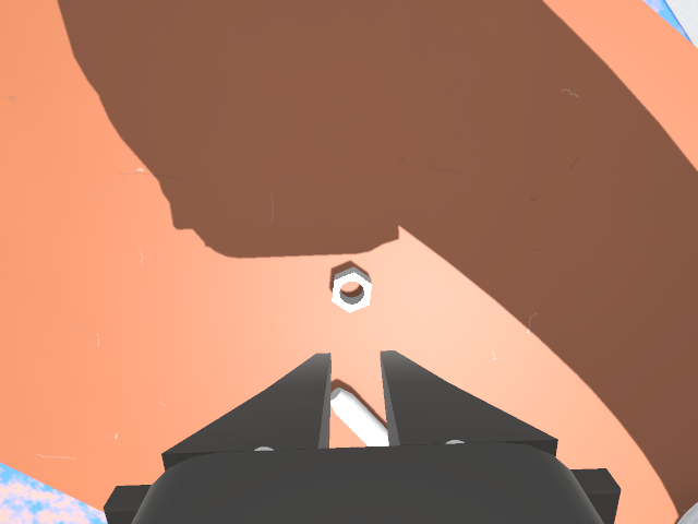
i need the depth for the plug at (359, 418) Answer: About 205 millimetres.
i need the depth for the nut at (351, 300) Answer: About 196 millimetres.
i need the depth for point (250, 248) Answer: About 193 millimetres.
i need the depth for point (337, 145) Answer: About 181 millimetres.
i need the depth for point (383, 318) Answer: About 203 millimetres.
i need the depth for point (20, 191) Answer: About 186 millimetres.
